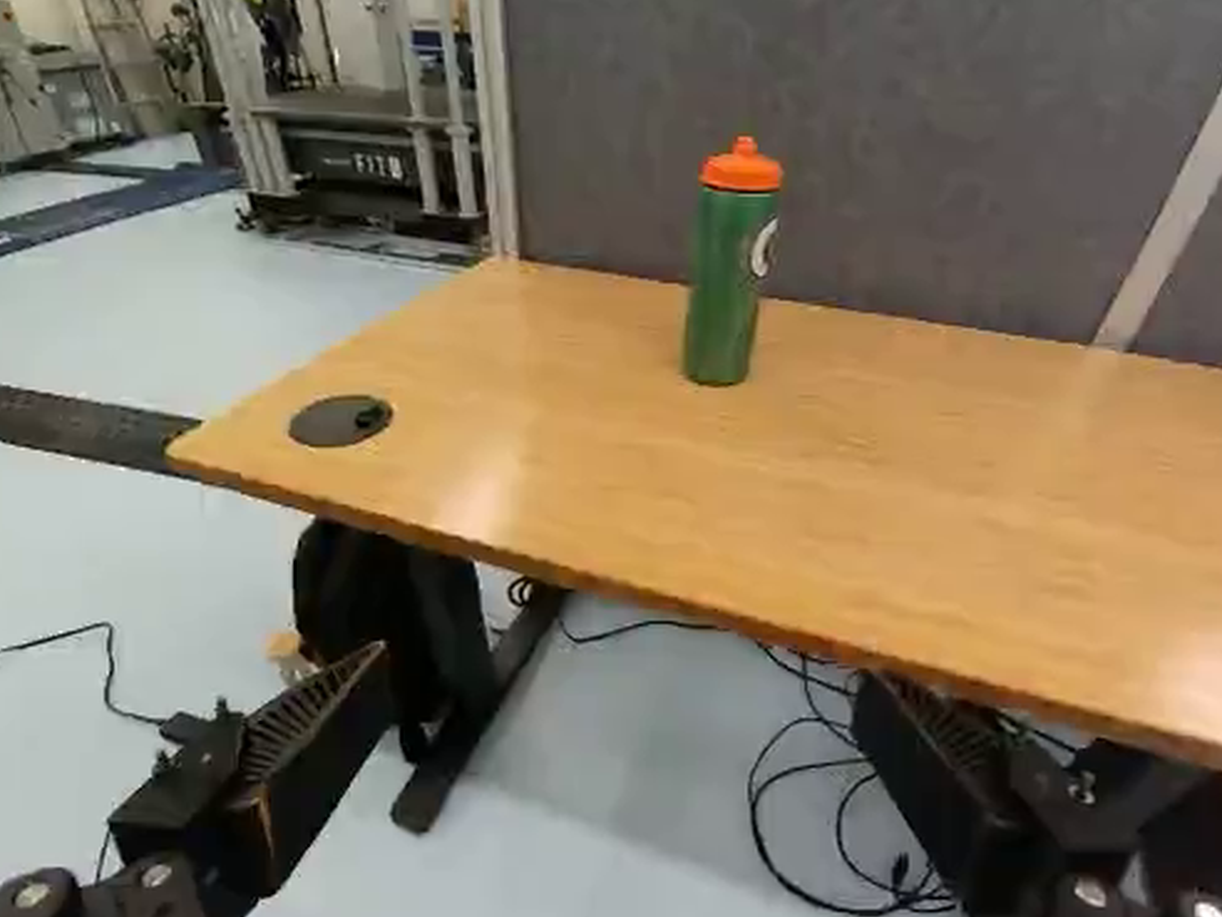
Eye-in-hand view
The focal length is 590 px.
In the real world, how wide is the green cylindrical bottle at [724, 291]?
About 2.7 inches
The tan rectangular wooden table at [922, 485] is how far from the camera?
About 20.0 inches
